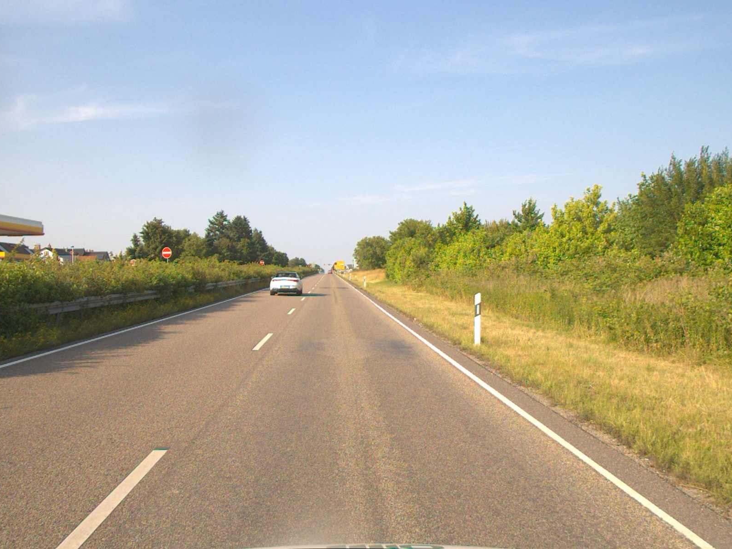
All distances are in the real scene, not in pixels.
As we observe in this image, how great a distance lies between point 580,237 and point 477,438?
1481 inches

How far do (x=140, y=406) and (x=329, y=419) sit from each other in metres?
2.23

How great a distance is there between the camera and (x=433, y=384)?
33.8 feet

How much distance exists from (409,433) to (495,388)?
10.5 ft

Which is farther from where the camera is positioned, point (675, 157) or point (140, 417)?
point (675, 157)

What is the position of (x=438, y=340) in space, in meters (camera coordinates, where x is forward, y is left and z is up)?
(16.87, -1.66, -1.43)

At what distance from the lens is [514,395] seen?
9579 mm

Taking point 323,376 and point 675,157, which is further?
point 675,157

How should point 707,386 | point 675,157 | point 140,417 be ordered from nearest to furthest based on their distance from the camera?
point 140,417 → point 707,386 → point 675,157

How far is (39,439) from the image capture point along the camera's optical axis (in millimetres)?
6657

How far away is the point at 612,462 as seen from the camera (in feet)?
20.3

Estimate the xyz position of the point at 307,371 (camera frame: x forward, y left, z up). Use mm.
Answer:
(11392, 901, -1421)

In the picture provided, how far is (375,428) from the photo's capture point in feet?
23.9

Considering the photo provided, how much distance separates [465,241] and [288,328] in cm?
3758

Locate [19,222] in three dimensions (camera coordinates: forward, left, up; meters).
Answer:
(56.91, 27.00, 3.86)

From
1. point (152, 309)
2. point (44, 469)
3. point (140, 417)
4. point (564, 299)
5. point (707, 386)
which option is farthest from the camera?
point (564, 299)

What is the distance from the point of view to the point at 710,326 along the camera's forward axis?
14.6 meters

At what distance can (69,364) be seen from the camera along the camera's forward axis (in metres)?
11.8

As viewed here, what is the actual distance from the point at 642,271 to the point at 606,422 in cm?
2208

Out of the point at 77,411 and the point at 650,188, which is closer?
the point at 77,411

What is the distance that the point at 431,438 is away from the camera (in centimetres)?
692

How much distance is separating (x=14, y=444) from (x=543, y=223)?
165 ft

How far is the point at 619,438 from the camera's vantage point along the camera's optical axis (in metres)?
7.31
